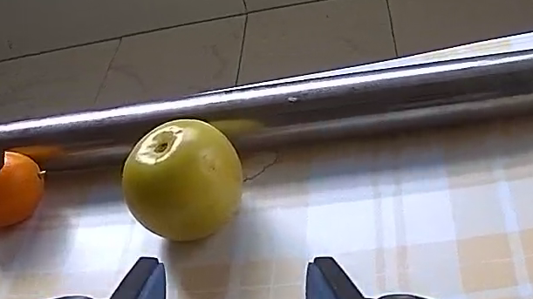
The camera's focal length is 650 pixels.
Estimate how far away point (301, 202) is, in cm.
26.2
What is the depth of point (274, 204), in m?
0.27
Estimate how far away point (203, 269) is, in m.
0.25
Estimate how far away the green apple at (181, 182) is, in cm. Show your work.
True span ≈ 4.7 cm
Endpoints: (135, 217), (232, 144)
Apparent span = √((232 − 135)² + (217 − 144)²) = 121 px
Depth = focal length × true span / apparent span = 650 × 4.7 / 121 = 25.2 cm
